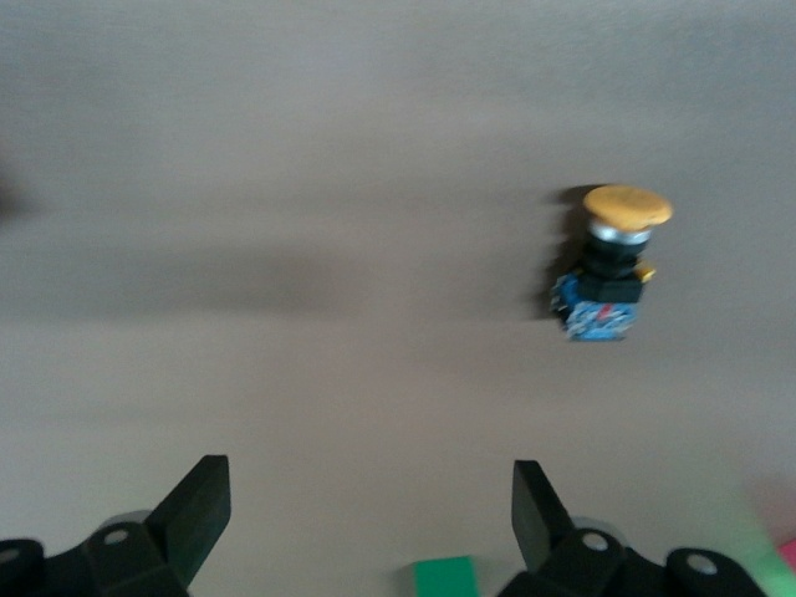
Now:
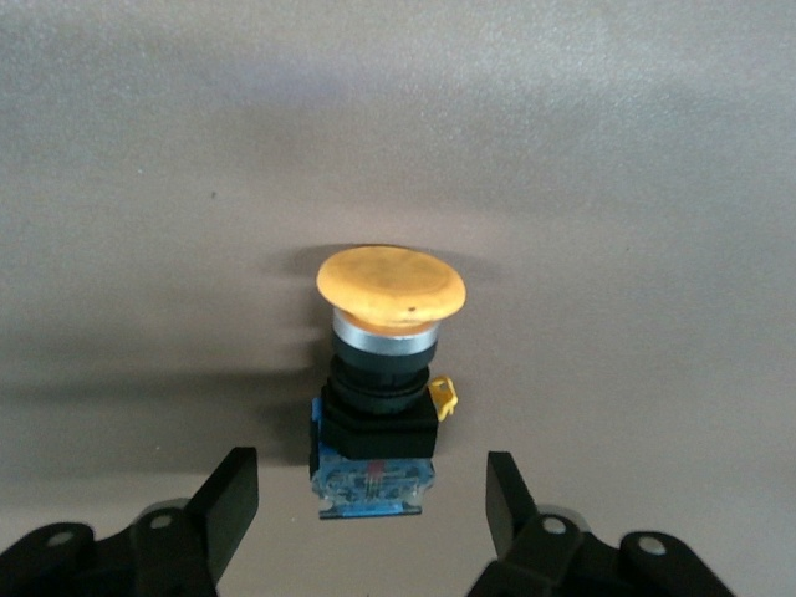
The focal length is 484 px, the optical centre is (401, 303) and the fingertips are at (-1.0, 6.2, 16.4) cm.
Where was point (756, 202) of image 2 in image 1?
out of view
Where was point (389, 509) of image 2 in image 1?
[608, 335]
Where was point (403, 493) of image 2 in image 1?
[617, 325]
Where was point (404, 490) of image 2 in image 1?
[618, 324]
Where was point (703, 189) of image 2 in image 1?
out of view
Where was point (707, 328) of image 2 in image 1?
out of view
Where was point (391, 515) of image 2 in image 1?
[608, 339]
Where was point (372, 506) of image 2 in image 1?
[599, 333]
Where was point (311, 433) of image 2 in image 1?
[558, 297]
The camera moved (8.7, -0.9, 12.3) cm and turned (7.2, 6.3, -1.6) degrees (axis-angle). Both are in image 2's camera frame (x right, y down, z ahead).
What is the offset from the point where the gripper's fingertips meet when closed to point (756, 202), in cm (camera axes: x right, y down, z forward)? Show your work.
Same point in image 1: out of view, so can't triangulate
Depth by eye ≈ 15.6 cm
Right of the camera ≈ 11.6 cm
Down from the camera ≈ -3.3 cm
From the fingertips = (right, down, depth) - fingertips = (11.6, -3.3, 15.6) - (-1.0, 6.2, 16.4) = (12.6, -9.5, -0.8) cm
If I closed now, would that point be between the fingertips? no
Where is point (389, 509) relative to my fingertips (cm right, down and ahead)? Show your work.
Same point in image 1: (608, 335)
Lens distortion: small
Corrected for the turn = (608, 335) rotated by (-7.2, -6.3, 1.6) degrees = (549, 399)
Shift in x = 549 - 389 = 160 px
Pixels from centre = 549 - 401 = 148 px
Depth = (focal length × move right - pixels from centre × move ahead) / shift = (484 × 8.7 - 148 × 12.3) / 160 = (4210.8 - 1820.4) / 160 = 2390.4 / 160 = 14.9 cm
Right of the camera = (x - centre x) × depth / focal length = (389 - 401) × 14.9 / 484 = -0.4 cm
Down from the camera = (y - centre y) × depth / focal length = (509 - 303) × 14.9 / 484 = 6.3 cm
From the fingertips = (right, down, depth) - fingertips = (-0.4, 6.3, 14.9) - (-1.0, 6.2, 16.4) = (0.6, 0.1, -1.5) cm
If I closed now, would that point be between the fingertips? yes
